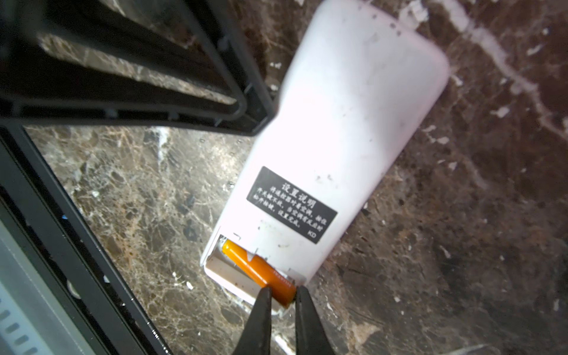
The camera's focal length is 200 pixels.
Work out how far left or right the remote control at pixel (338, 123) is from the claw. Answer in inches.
Estimate: 0.9 in to the right.
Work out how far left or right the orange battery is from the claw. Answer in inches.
Estimate: 0.4 in to the left.
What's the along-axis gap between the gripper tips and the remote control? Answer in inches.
0.7 in.
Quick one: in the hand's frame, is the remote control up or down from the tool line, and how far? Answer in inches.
You need 2.9 in up.
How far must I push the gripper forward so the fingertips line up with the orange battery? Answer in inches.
0.2 in from the fingertips.
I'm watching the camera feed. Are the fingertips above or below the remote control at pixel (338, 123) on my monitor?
The fingertips appear below the remote control at pixel (338, 123) in the 2D image.
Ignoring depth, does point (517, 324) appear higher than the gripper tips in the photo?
No.
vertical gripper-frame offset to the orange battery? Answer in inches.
Just 0.5 in up.
